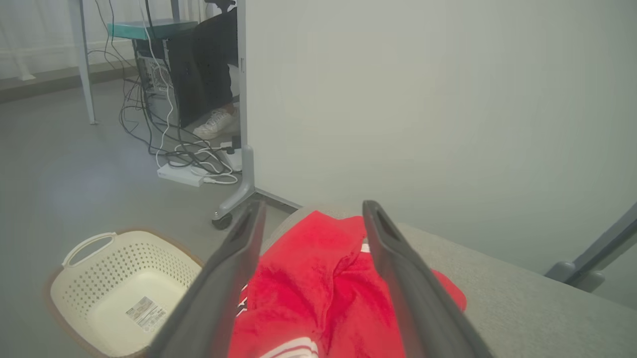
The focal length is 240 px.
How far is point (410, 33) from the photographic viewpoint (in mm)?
472

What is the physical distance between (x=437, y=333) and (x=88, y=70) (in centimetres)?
160.7

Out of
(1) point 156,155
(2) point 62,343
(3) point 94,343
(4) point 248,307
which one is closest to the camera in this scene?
(4) point 248,307

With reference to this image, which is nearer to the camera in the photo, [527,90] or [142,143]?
[527,90]

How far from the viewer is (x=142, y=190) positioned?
879mm

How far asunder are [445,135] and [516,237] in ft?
1.029

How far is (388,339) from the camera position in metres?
0.200

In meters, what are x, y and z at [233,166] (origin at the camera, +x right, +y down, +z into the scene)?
(-0.347, -0.026, 1.036)

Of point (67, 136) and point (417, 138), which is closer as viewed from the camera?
point (417, 138)

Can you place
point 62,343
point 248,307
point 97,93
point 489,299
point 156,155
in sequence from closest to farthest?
point 248,307
point 489,299
point 62,343
point 156,155
point 97,93

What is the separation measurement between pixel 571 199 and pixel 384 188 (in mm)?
392

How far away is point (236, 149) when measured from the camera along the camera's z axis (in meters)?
1.126

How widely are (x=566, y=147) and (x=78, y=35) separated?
1.694m

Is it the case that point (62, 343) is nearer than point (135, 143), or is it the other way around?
point (62, 343)

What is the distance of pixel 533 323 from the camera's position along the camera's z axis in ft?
0.926

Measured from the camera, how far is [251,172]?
847 mm

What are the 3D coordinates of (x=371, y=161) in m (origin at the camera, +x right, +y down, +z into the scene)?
(0.145, -0.029, 0.643)

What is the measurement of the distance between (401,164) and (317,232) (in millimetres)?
408

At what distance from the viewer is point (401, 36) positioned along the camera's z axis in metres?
0.480

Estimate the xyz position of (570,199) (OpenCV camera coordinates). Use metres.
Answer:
(0.535, 0.057, 0.487)

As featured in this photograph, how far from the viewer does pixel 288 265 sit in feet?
0.776

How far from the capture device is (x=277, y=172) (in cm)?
80.9

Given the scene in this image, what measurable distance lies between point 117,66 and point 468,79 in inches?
76.77
